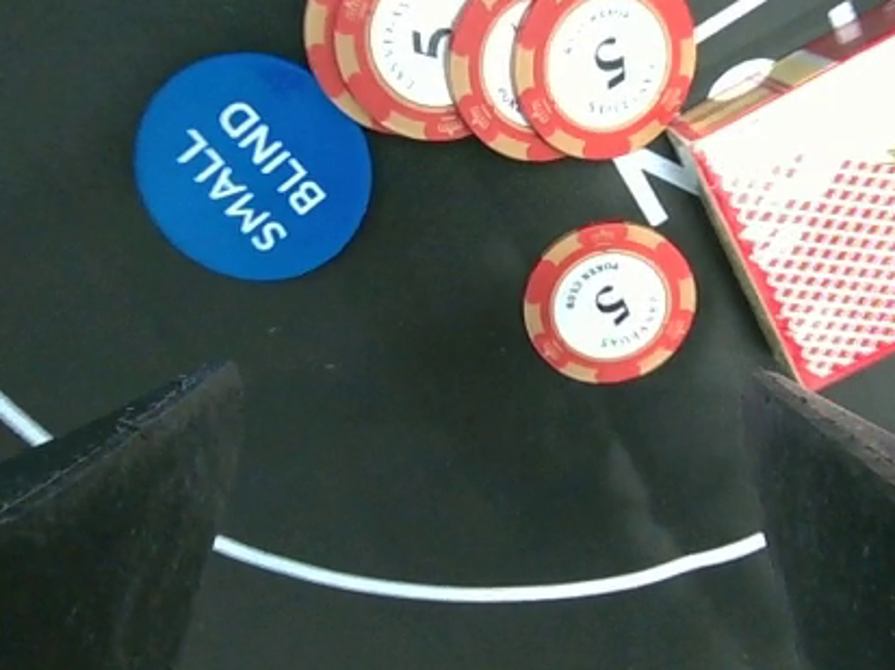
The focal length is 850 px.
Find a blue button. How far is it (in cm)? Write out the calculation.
Position in the image: (252, 170)
Endpoints: (170, 81), (331, 257)
Size in the image = √((331 − 170)² + (257 − 81)²) = 239 px
True size ≈ 4.9 cm
Depth = focal length × true size ÷ size in the image = 850 × 4.9 ÷ 239 = 17.4 cm
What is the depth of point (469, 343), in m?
0.201
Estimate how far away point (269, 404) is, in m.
0.204
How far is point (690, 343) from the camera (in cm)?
20.5
